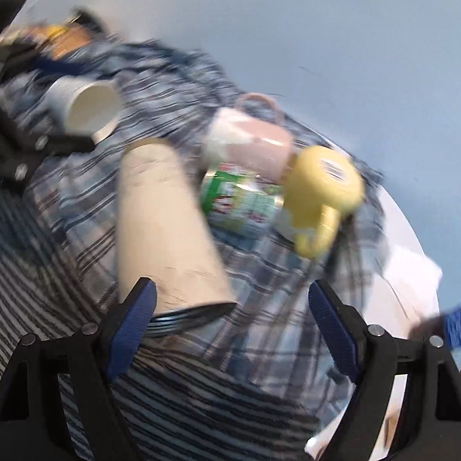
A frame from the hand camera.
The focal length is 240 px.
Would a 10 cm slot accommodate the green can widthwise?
yes
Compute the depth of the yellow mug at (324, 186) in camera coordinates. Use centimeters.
21.1
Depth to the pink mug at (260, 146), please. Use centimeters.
23.9
